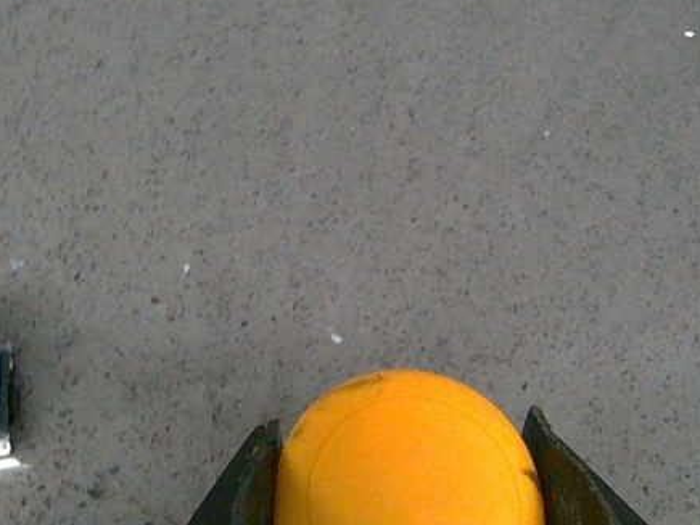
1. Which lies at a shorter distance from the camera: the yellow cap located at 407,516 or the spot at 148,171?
The yellow cap located at 407,516
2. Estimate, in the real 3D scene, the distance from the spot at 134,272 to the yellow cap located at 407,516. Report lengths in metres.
0.158 m
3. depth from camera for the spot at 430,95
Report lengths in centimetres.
29.7 cm
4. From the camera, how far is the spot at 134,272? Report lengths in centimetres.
21.5 cm
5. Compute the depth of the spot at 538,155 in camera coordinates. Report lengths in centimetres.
29.0 cm
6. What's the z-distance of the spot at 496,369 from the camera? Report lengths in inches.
8.8 in
